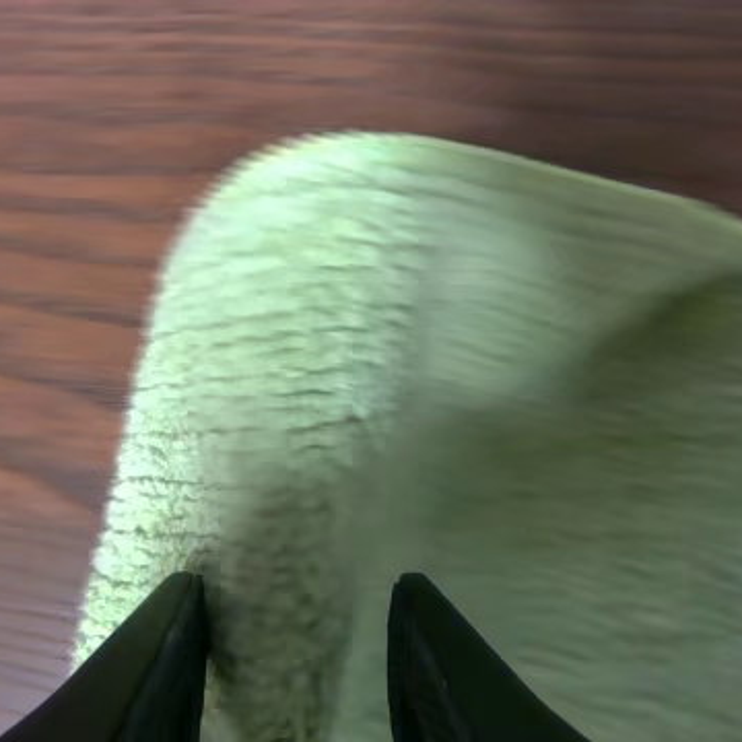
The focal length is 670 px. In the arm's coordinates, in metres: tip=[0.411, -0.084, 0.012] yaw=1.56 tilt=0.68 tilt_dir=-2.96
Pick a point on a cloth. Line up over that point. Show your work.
Cloth: pixel (518, 382)
Where the gripper would land: (291, 604)
Offset right in the image ≈ 0.037 m
Offset up in the image ≈ 0.035 m
Image right, in the arm's axes = (cos(yaw), sin(yaw)) = (cos(1.56), sin(1.56)) = (0.011, 1.000)
Image up, in the arm's axes = (-sin(yaw), cos(yaw)) = (-1.000, 0.011)
Move = offset right × image right + offset up × image up = 0.037 × (0.011, 1.000) + 0.035 × (-1.000, 0.011) = (-0.035, 0.037) m
Goal = tip + move = (0.411, -0.084) + (-0.035, 0.037) = (0.376, -0.047) m
Distance to move = √((-0.035)² + 0.037²) = 0.051 m
Lined up before the move (within 0.02 m)? 0.051 ≥ 0.02, so no
